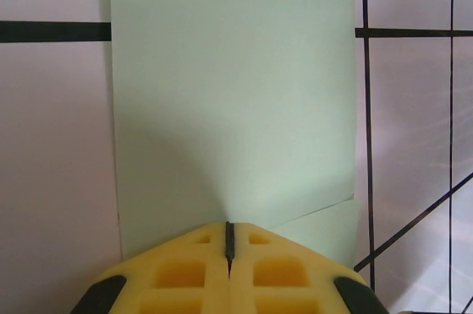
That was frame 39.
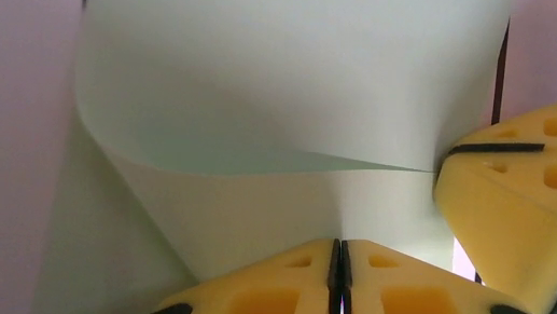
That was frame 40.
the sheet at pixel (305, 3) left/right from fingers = Left 7 millimeters
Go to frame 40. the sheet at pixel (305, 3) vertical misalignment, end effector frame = Up 53 millimeters
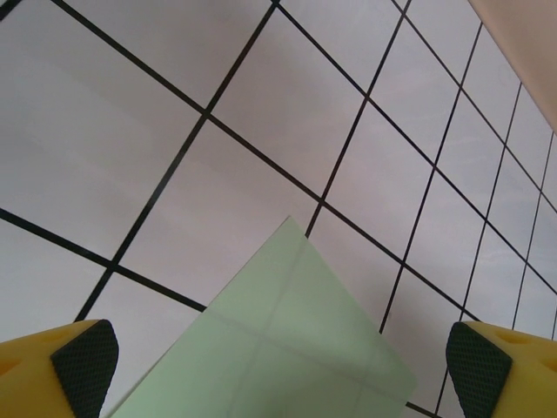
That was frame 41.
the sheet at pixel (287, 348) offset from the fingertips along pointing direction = 92 millimeters
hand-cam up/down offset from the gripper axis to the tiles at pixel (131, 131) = Up 30 millimeters
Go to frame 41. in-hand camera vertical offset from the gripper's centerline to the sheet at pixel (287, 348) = Down 108 millimeters
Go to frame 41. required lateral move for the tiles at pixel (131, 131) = Left
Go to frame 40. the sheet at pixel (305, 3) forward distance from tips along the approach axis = 11 millimeters
